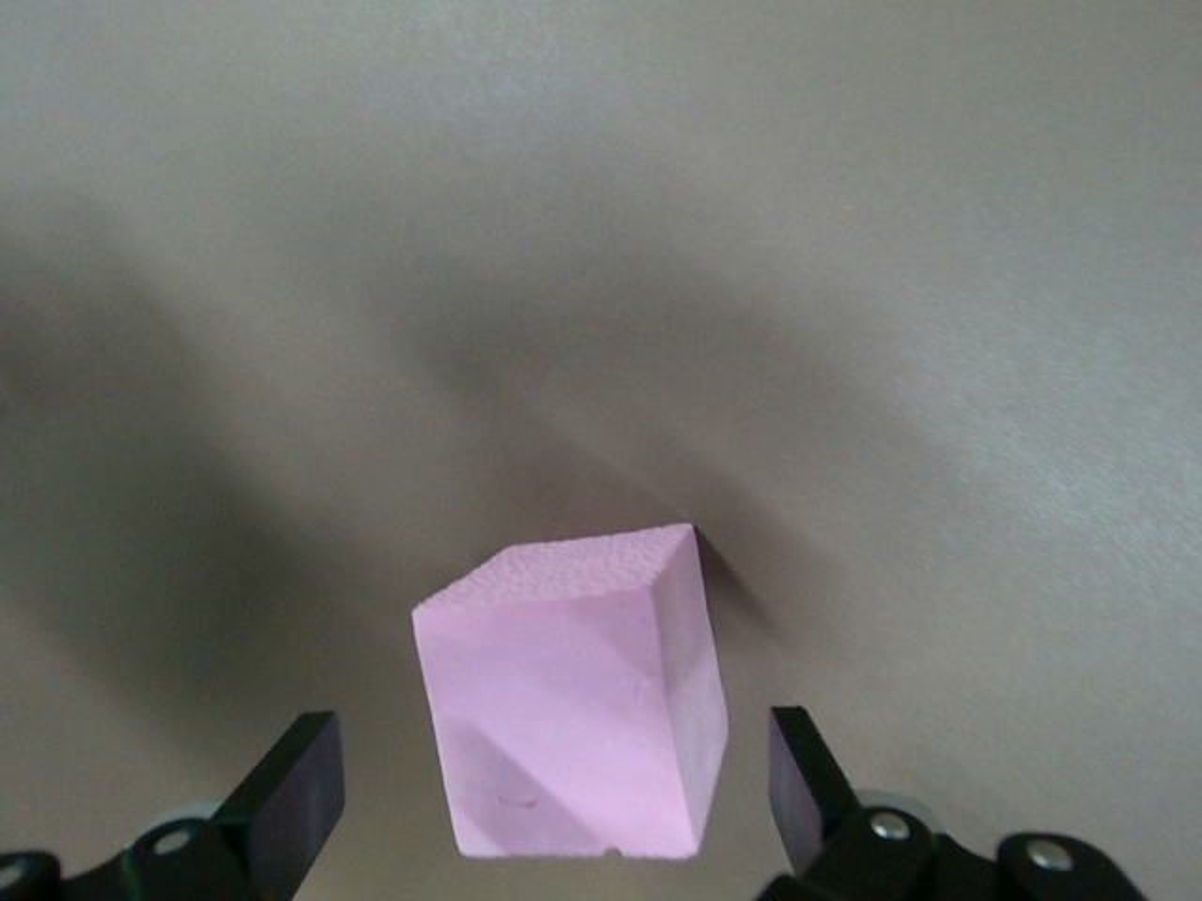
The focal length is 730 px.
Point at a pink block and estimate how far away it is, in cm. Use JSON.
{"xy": [570, 661], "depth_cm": 15.2}
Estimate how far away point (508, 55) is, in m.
0.20
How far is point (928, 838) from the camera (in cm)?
10.1
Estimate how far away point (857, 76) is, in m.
0.18
